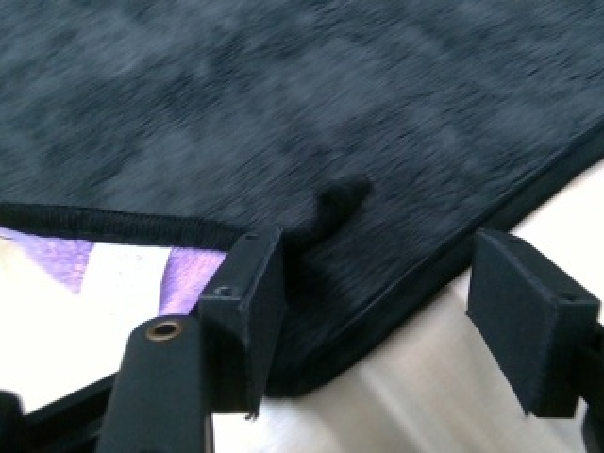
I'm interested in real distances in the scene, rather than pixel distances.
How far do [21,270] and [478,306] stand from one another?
14.3 centimetres

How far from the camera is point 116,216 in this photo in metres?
0.14

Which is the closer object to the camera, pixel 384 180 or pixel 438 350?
pixel 438 350

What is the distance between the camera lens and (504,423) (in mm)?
96

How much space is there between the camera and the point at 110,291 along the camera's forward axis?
0.434 ft

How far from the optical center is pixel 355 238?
12.2cm

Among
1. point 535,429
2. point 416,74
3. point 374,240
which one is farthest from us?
point 416,74

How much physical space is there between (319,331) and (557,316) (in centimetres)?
6.4

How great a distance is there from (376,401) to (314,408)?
16 mm

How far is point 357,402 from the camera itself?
0.10m

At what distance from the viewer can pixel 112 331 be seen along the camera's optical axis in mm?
126

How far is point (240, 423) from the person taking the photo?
4.25 inches

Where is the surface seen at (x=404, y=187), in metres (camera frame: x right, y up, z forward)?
(0.032, 0.012, 0.126)

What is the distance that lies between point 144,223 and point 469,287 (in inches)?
4.10

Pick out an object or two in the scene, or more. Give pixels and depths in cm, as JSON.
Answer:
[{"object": "label", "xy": [125, 278], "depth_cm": 13.4}]

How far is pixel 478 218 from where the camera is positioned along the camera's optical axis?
0.385 ft

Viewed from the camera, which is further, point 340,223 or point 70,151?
point 70,151

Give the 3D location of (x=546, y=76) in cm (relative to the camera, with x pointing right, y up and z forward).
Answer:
(8.5, 5.2, 13.5)
